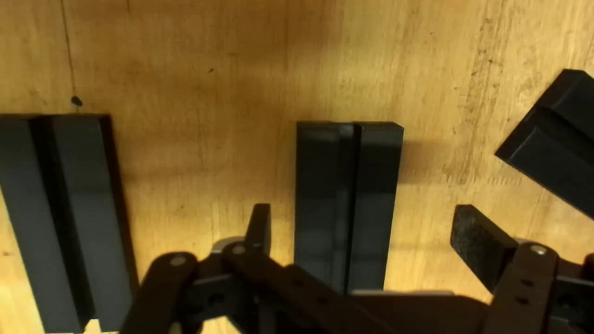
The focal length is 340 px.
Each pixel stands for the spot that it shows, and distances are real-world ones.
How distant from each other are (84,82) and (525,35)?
0.850 feet

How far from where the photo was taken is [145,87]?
0.657 feet

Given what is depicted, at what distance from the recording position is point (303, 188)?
8.38 inches

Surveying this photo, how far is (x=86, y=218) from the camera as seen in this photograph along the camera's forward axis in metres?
0.21

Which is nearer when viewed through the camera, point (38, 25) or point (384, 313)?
point (384, 313)

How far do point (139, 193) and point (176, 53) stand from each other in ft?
0.30

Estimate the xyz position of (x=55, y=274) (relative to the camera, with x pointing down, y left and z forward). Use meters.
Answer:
(0.068, 0.157, 0.220)

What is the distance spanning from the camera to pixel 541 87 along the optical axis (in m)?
0.21

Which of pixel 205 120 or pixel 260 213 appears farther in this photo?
pixel 205 120

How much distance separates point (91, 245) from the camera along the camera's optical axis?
0.710 ft

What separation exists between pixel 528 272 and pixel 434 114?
0.446ft

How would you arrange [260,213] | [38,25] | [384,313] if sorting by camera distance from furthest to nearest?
[38,25] > [260,213] > [384,313]

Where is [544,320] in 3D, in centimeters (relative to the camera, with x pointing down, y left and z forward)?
(3.5, -5.6, 7.8)

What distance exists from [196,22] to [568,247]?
0.30m

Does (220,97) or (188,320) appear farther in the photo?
(220,97)

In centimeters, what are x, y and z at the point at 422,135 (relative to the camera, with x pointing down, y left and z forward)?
(-2.2, -8.0, 21.9)

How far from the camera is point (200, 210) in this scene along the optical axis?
0.23 metres

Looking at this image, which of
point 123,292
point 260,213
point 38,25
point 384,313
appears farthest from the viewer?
point 123,292

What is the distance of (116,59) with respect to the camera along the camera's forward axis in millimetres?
194

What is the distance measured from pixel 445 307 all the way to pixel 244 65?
0.16 meters

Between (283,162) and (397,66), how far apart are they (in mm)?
91

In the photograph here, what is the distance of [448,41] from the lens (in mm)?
200

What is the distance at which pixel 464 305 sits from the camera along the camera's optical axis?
3.60 inches
